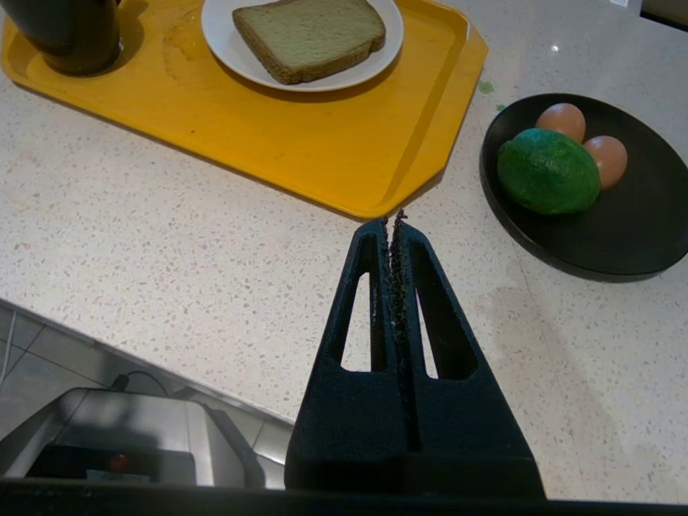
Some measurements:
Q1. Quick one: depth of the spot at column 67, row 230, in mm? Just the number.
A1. 354

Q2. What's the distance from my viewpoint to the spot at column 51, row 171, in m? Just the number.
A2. 0.376

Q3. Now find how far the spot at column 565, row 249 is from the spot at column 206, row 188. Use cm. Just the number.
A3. 30.5

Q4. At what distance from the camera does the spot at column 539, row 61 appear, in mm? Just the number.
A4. 499

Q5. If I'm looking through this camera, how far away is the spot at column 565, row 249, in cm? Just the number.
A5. 38.3

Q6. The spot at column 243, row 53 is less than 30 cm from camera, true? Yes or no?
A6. no

